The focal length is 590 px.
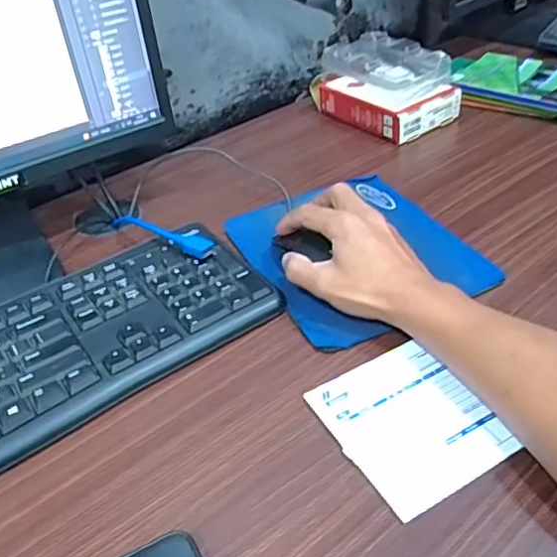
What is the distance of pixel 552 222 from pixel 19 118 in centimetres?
48.1

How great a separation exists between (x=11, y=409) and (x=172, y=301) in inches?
5.45

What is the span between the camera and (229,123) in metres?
0.807

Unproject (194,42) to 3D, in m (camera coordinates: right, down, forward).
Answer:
(-0.103, -0.289, 0.719)

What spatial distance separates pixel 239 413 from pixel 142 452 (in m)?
0.068

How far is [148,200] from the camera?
62.8 centimetres

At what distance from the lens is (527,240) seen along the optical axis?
1.696 ft

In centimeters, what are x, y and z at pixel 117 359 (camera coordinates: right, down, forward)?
(-11.6, 5.9, 42.2)

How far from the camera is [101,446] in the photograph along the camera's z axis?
38.8cm

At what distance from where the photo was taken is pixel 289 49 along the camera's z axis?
815 millimetres

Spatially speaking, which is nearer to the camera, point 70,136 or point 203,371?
point 203,371

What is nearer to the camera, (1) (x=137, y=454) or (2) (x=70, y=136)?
(1) (x=137, y=454)

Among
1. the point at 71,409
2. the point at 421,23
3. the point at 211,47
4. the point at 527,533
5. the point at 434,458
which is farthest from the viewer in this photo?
the point at 421,23

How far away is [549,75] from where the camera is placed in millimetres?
770

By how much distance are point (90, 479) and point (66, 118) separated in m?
0.320

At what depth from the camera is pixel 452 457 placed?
352mm

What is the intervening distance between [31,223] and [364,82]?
415 millimetres

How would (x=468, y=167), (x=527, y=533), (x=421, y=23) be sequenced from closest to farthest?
1. (x=527, y=533)
2. (x=468, y=167)
3. (x=421, y=23)

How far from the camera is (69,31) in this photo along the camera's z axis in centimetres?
49.7

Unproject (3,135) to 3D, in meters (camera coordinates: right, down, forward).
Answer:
(-0.234, -0.122, 0.501)

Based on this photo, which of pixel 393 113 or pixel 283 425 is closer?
pixel 283 425

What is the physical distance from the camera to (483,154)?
0.667m

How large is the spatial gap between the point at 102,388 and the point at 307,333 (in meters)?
0.153
